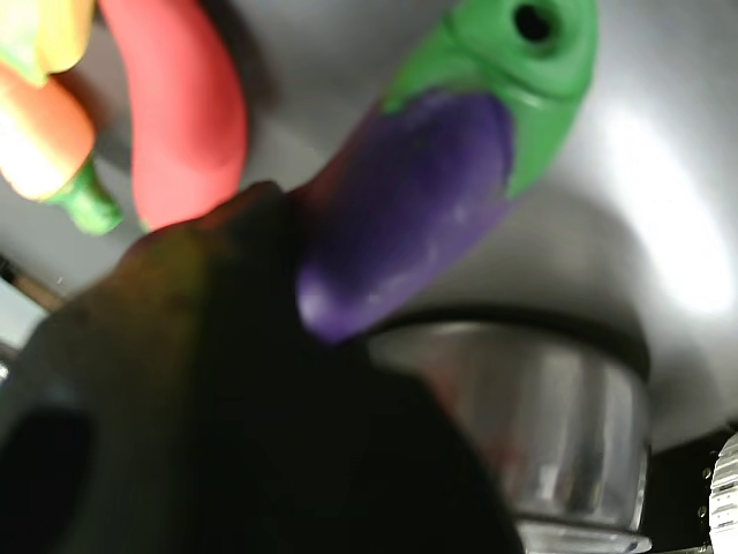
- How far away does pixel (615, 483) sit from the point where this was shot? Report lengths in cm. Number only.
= 17.6
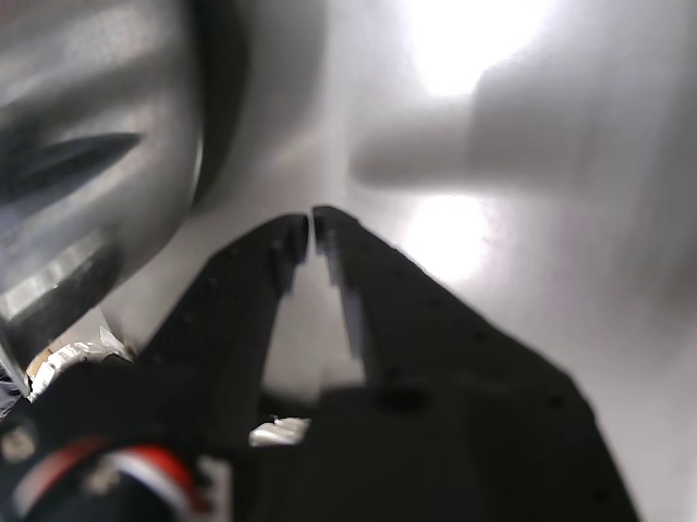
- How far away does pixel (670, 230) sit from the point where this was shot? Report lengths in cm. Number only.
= 8.8
